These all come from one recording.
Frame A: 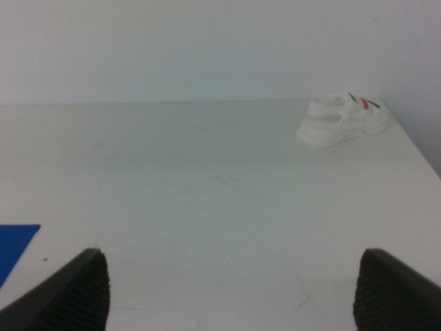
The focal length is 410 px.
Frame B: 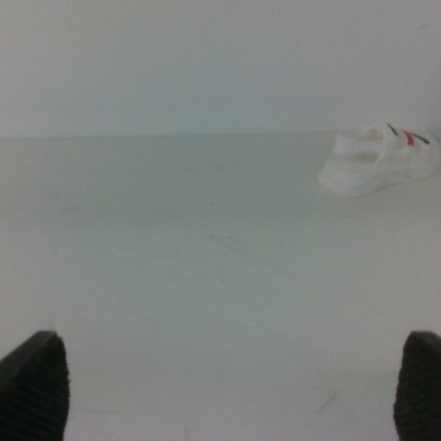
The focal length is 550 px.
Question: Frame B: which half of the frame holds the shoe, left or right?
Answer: Right

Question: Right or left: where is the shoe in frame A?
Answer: Right

